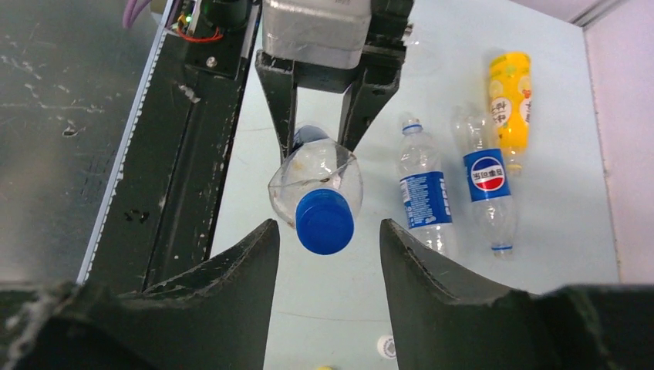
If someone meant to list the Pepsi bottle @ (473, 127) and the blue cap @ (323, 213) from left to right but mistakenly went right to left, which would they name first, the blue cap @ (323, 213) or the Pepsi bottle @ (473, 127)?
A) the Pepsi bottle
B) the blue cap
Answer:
A) the Pepsi bottle
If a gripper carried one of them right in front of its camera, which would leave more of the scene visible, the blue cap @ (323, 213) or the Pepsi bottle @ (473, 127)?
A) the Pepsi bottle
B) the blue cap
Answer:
B) the blue cap
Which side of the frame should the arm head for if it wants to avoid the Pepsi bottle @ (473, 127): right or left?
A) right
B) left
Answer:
B) left
